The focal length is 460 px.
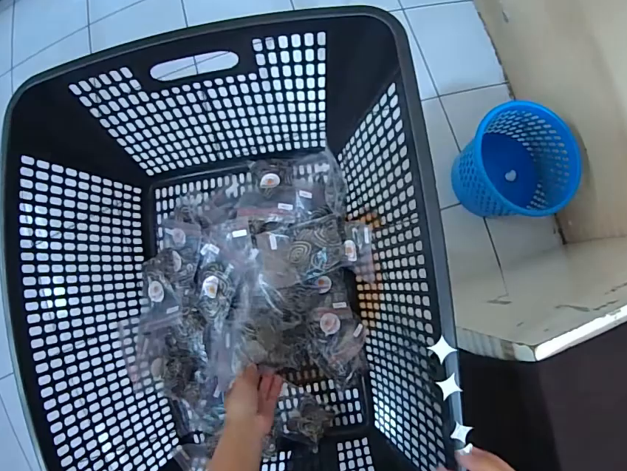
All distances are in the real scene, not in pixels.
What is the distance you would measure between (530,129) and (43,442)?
1.100 meters

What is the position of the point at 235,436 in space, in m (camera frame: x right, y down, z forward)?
(-0.087, 0.200, 0.430)

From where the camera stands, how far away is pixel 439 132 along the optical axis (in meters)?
1.216

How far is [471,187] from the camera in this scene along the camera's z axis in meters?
1.038

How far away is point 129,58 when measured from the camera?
431 millimetres

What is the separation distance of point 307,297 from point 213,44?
1.174 ft

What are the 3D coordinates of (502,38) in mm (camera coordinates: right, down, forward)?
(513, -585, 1146)

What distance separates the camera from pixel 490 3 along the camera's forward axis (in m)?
1.145

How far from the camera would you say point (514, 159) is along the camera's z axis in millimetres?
1169

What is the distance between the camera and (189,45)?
0.436 metres

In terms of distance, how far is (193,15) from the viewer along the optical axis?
1226 mm

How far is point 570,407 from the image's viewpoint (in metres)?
0.356

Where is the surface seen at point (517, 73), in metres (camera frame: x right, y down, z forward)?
(0.551, -0.477, 1.140)

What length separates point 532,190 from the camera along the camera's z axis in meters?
1.113
